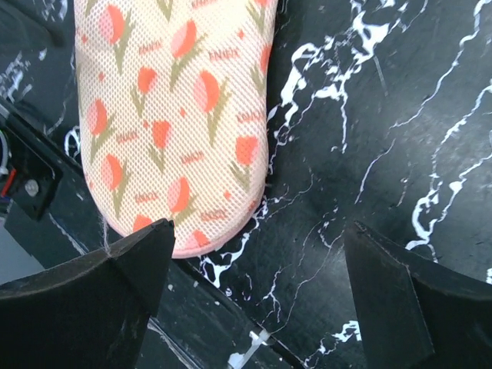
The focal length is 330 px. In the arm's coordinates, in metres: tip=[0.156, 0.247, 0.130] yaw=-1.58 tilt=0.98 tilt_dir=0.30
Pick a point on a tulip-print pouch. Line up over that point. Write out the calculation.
Tulip-print pouch: at (172, 54)
Spot straight below the gripper: (325, 216)
Offset right in the picture ≈ -0.103 m
Offset up in the picture ≈ 0.124 m
Picture right, in the arm's axes = (cos(yaw), sin(yaw)) = (cos(-1.58), sin(-1.58)) = (-0.009, -1.000)
Picture up, in the arm's axes = (-sin(yaw), cos(yaw)) = (1.000, -0.009)
Move = offset right × picture right + offset up × picture up = -0.103 × (-0.009, -1.000) + 0.124 × (1.000, -0.009) = (0.125, 0.102) m
Target = tip + move = (0.156, 0.247) + (0.125, 0.102) = (0.281, 0.349) m
Distance to move = √(0.125² + 0.102²) = 0.161 m
Lined up before the move (within 0.02 m)? 0.161 ≥ 0.02, so no
